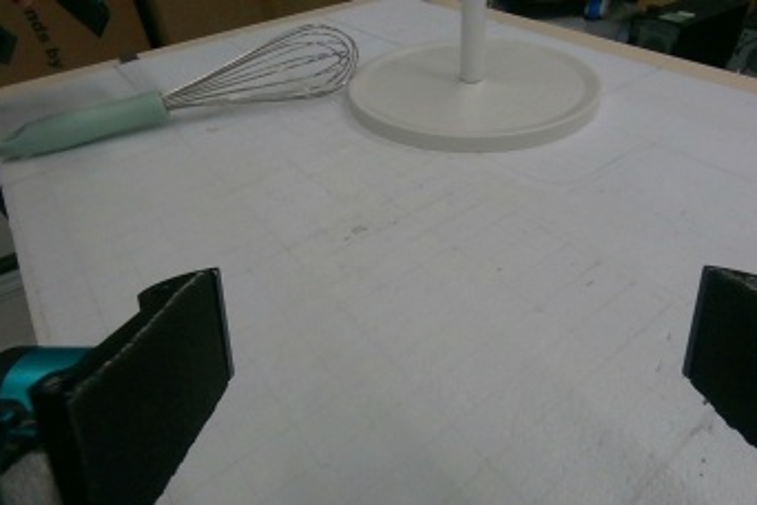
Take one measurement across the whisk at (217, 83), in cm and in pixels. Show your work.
Real size ≈ 31.7 cm
Edge pixels: (5, 137), (357, 49)
Size in pixels = √((357 − 5)² + (137 − 49)²) = 363 px
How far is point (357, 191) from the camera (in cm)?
30.6
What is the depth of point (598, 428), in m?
0.178
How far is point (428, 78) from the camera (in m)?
0.411
